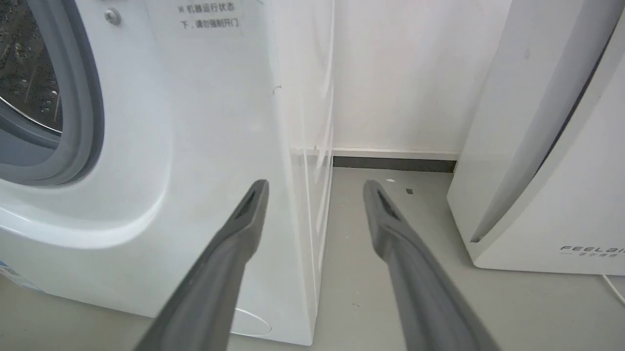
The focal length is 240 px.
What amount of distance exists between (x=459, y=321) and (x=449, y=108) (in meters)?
0.68

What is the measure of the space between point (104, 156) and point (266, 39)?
196 mm

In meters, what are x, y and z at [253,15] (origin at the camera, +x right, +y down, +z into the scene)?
(-0.027, -0.074, 0.110)

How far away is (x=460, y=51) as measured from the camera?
1.780 feet

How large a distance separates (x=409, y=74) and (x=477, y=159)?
0.26 m

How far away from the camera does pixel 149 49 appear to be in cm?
14.4

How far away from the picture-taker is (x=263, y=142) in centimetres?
15.0

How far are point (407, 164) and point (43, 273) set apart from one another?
32.84 inches

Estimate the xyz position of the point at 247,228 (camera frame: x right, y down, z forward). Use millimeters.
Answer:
(-22, 19, 83)

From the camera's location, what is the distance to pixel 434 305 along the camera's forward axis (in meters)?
0.06

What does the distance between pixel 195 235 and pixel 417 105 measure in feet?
1.99

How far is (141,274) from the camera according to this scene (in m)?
0.30

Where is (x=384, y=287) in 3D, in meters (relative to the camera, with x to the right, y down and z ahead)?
(0.142, 0.220, 0.464)

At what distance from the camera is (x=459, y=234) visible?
0.55 m

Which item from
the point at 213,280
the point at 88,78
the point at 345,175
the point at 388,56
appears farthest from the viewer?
the point at 345,175

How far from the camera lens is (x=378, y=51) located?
0.57 meters

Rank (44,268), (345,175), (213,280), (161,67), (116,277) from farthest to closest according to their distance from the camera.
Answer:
(345,175) > (44,268) > (116,277) > (161,67) > (213,280)

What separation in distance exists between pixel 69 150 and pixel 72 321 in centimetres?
44.3

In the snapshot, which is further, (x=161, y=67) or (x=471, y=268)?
(x=471, y=268)

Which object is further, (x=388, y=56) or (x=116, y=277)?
(x=388, y=56)

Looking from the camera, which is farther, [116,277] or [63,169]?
[116,277]

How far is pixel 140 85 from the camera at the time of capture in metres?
0.16

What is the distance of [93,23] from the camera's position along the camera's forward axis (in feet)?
0.46
